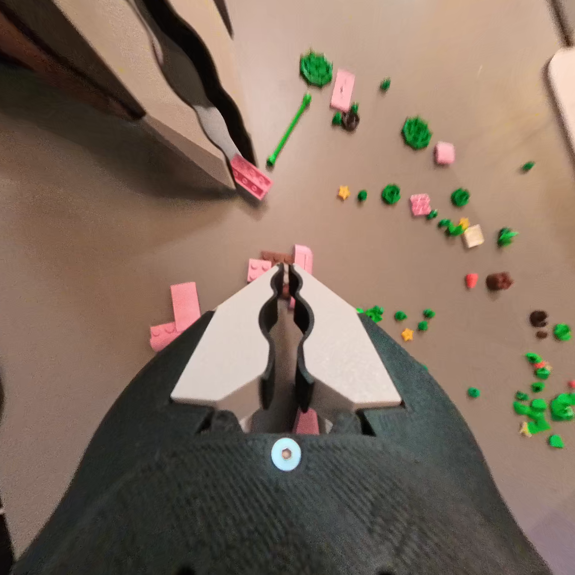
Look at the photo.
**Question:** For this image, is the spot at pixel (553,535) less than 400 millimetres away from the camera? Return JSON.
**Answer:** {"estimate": true}

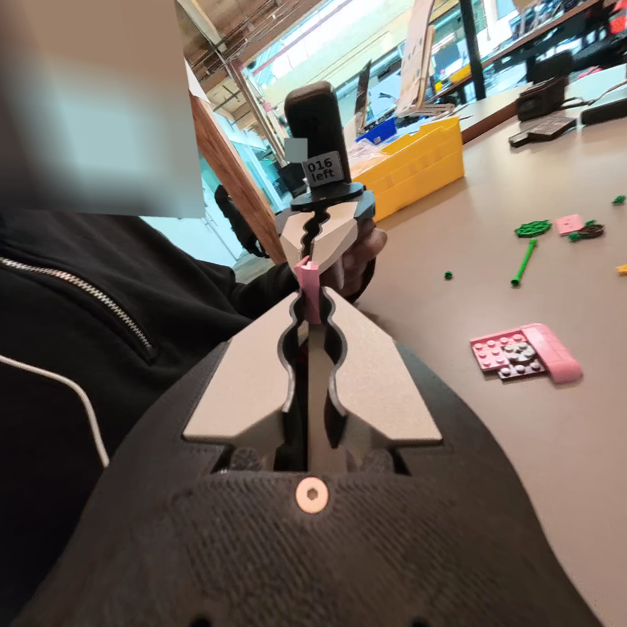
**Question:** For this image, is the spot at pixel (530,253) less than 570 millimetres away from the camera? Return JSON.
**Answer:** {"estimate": true}

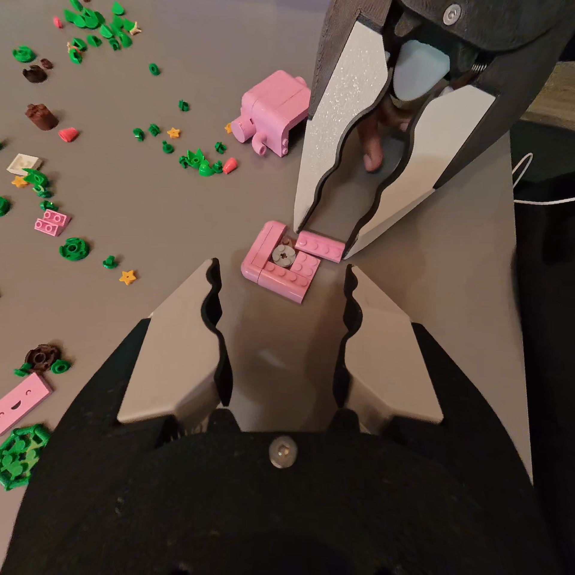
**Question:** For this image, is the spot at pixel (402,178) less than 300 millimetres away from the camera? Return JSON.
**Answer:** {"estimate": true}

